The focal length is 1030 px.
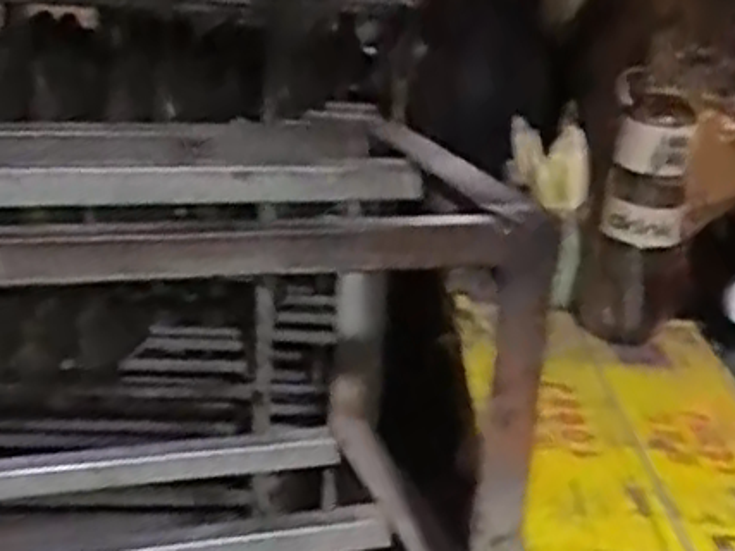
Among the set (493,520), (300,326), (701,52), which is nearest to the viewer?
(493,520)

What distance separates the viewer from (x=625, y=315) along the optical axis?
3.125 feet

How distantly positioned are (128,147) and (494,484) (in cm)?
28.8

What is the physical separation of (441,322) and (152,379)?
1237 mm

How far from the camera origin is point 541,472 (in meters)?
0.71

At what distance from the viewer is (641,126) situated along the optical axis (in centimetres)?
88.0

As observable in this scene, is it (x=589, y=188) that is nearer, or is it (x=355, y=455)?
(x=355, y=455)

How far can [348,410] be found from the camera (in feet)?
2.34

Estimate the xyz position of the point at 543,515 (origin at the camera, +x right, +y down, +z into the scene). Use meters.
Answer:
(0.113, 0.155, 0.661)

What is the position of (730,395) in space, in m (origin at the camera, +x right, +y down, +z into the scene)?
(0.300, 0.099, 0.840)

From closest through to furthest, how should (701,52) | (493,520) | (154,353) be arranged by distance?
(493,520) < (701,52) < (154,353)

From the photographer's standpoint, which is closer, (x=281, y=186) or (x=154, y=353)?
(x=281, y=186)

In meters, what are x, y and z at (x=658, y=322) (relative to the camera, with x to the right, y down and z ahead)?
(0.276, 0.045, 0.967)

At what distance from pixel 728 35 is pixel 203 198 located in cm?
62.4

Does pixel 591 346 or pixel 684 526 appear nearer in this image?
pixel 684 526

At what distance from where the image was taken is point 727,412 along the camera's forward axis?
820 mm

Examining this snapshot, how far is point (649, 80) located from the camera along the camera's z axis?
93.4cm

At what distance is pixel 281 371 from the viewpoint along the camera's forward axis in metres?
2.07

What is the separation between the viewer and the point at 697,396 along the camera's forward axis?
839 millimetres

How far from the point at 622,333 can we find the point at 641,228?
107 mm

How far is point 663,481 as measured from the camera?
71.6 centimetres

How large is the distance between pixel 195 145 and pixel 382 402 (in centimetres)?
22.6

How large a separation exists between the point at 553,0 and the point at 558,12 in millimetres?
13
